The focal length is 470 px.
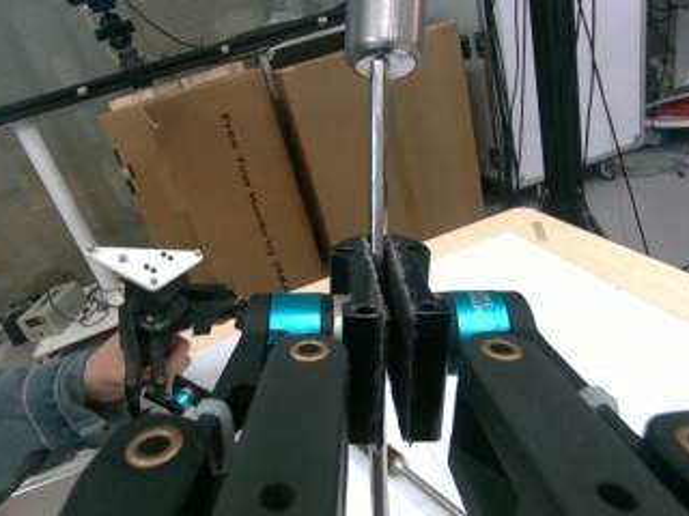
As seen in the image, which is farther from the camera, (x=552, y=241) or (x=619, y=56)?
(x=619, y=56)

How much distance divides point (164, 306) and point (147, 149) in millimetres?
1408

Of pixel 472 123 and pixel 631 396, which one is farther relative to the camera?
pixel 472 123

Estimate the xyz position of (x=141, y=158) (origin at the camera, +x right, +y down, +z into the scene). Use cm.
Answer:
(-72.8, -35.8, 164.2)

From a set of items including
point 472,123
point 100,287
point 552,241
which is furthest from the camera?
point 100,287

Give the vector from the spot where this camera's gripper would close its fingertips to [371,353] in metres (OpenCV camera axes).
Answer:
(0.000, 0.011, -0.030)

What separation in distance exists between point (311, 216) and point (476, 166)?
76.6 cm

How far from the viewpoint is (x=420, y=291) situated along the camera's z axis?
88 millimetres

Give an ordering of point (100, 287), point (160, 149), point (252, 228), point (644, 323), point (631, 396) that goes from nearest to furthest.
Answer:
point (631, 396) < point (644, 323) < point (160, 149) < point (252, 228) < point (100, 287)

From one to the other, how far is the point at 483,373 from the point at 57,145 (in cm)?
308.0

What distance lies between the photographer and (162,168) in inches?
51.58

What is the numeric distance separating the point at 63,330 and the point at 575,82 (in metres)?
2.207

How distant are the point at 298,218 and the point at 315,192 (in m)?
0.134

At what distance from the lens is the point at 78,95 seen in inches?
40.69

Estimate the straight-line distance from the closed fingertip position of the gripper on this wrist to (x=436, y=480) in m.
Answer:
0.289

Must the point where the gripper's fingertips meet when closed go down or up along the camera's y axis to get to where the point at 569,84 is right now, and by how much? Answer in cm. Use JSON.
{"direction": "up", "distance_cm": 47.8}

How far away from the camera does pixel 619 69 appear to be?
214.6cm

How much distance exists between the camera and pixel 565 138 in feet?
4.392

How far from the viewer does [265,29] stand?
1.104 m

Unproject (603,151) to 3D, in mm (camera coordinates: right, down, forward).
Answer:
(1203, -496, 2206)

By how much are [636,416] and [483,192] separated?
2094 mm

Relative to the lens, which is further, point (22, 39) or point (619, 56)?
point (22, 39)

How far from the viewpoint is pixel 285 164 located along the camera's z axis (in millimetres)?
1836

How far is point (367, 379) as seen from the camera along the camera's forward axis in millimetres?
84

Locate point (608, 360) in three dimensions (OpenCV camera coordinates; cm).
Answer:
(22.6, 8.8, 40.8)

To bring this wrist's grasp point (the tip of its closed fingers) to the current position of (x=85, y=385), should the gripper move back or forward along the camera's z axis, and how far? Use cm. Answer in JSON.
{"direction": "forward", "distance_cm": 32.5}

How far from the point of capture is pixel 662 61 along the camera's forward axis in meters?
2.545
